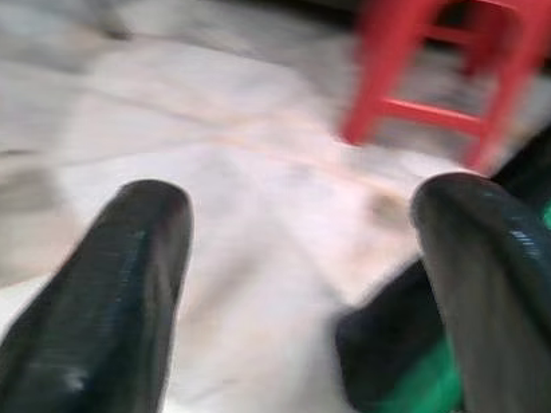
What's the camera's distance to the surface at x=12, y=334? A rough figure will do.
3 inches

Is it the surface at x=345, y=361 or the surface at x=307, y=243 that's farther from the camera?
The surface at x=307, y=243

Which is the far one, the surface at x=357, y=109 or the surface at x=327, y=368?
The surface at x=357, y=109

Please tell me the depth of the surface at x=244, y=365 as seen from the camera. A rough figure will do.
35 inches

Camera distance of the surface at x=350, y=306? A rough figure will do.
39 inches

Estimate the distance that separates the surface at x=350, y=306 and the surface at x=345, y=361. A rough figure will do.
8 inches

